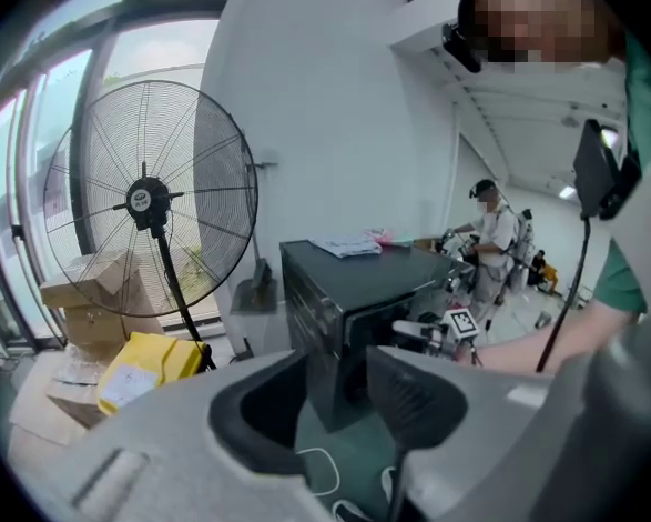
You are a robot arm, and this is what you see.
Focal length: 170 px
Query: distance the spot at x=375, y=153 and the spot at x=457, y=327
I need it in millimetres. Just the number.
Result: 1137
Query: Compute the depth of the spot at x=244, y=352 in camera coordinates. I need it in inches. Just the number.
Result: 39.4
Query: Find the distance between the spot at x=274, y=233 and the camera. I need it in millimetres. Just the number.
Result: 893
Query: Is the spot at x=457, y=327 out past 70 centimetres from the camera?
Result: no
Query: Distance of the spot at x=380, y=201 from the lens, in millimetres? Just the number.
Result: 1179
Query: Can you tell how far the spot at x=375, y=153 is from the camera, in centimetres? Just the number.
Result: 100.8
